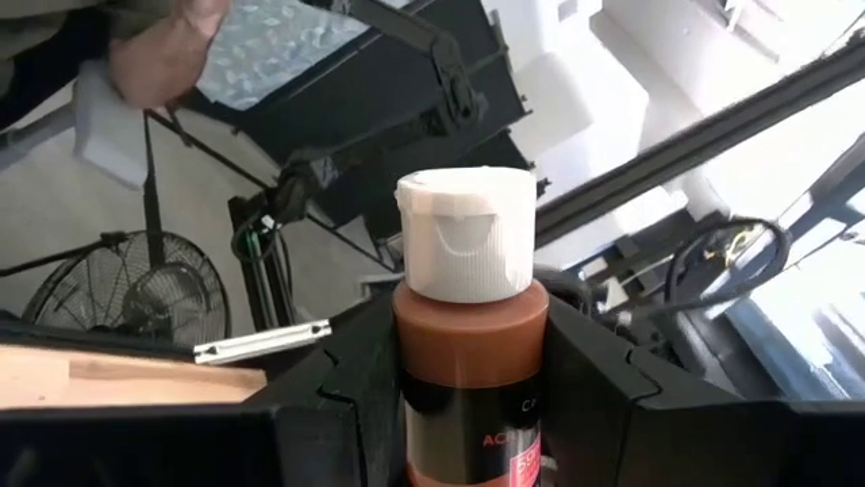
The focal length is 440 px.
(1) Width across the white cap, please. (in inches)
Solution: 1.0 in
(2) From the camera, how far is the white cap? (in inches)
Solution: 3.2 in
